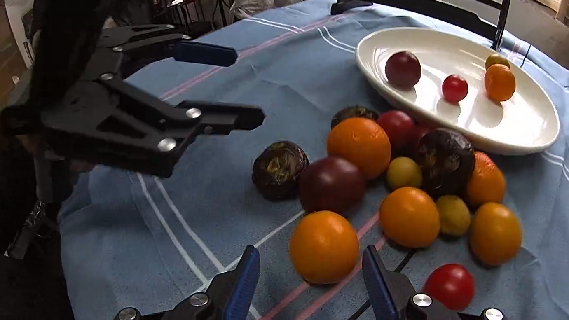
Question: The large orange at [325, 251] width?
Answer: Around 0.038 metres

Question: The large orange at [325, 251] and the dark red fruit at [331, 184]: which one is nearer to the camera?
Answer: The large orange

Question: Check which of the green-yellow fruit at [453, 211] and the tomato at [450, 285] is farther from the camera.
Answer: The green-yellow fruit

